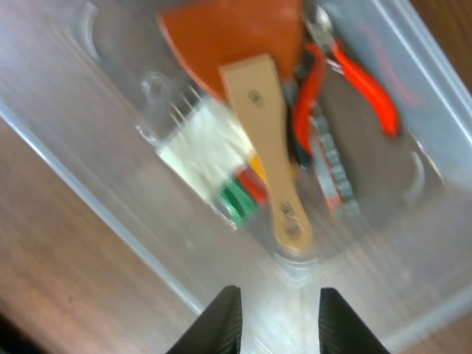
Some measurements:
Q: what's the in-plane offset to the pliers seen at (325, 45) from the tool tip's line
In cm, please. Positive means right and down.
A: (3.4, -6.2)
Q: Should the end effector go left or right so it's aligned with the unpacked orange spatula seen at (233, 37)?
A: left
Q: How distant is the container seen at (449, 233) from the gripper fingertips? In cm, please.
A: 23.4
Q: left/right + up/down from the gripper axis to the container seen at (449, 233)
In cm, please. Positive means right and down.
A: (14.5, 8.4)
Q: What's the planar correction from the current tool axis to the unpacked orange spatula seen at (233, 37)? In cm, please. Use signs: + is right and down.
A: (-3.0, -6.8)
